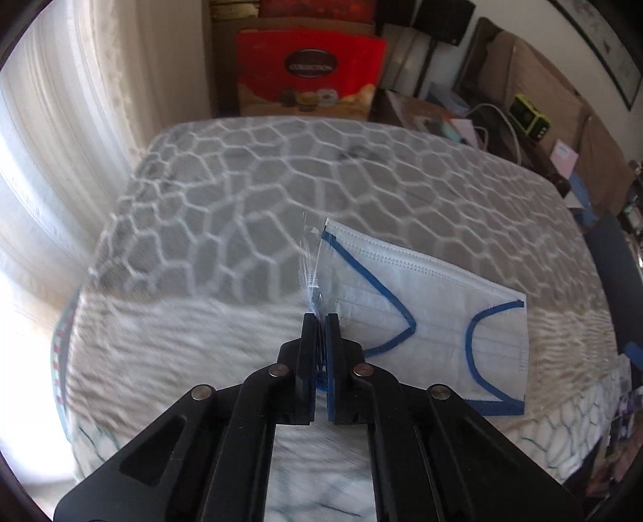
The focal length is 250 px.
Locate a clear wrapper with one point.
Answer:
(434, 304)

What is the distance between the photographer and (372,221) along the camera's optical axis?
170 mm

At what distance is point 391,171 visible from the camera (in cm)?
20.0

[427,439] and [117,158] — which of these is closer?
[427,439]

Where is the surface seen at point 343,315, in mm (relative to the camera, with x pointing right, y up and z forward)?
(13, -31, 134)

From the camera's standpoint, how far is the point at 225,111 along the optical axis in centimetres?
53.2

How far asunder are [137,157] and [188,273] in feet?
0.74

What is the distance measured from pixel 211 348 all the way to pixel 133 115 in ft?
0.90

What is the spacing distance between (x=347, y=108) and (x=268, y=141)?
1.482 feet

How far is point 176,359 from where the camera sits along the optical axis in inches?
4.33

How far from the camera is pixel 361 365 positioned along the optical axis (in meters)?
0.08

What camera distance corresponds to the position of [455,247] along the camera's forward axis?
0.17 meters

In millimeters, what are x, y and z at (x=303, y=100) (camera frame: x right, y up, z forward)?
(-38, 378, 506)

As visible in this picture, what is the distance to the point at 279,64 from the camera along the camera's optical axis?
0.41m

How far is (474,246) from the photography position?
0.17m

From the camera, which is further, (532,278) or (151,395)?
(532,278)

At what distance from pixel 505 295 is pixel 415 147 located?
0.556ft

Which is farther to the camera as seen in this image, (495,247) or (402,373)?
(495,247)
